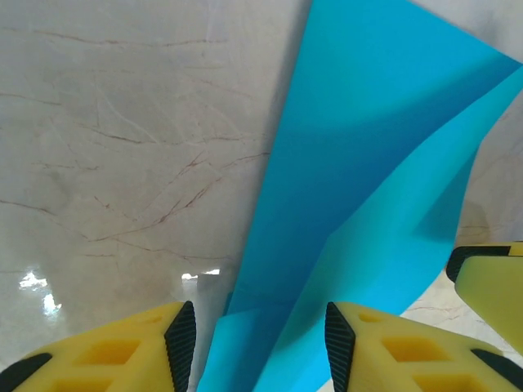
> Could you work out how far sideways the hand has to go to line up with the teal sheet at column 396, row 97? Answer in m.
0.048 m right
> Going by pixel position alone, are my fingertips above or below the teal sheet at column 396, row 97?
below
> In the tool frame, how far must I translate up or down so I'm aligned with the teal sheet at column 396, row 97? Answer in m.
0.055 m up
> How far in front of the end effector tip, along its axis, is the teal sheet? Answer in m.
0.047 m
